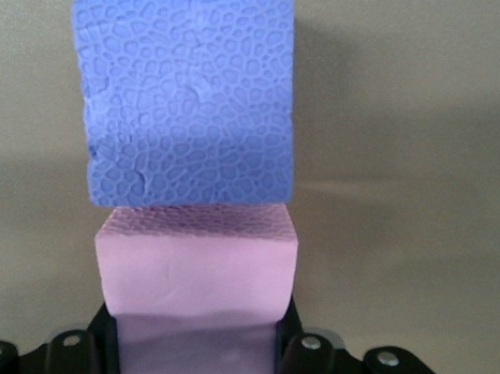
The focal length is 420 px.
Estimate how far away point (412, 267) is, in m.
0.18
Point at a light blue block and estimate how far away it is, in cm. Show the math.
Location: (186, 71)
Endpoints: (85, 101), (291, 95)
Size in pixels = √((291 − 85)² + (101 − 95)²) = 206 px
Physical size ≈ 5.5 cm
Distance = focal length × physical size / size in pixels = 420 × 5.5 / 206 = 11.2 cm
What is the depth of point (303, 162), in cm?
17.4
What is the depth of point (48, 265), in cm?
18.9
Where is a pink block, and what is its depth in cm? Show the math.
Location: (197, 277)
Endpoints: (108, 310), (285, 307)
Size in pixels = √((285 − 108)² + (310 − 307)²) = 177 px
Physical size ≈ 5.3 cm
Distance = focal length × physical size / size in pixels = 420 × 5.3 / 177 = 12.6 cm
